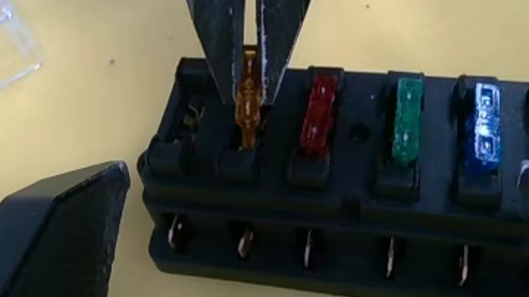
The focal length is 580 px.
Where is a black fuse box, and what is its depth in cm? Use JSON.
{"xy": [353, 222], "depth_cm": 11.8}
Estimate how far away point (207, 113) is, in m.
0.132
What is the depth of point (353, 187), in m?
0.117
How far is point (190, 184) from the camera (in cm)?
12.1
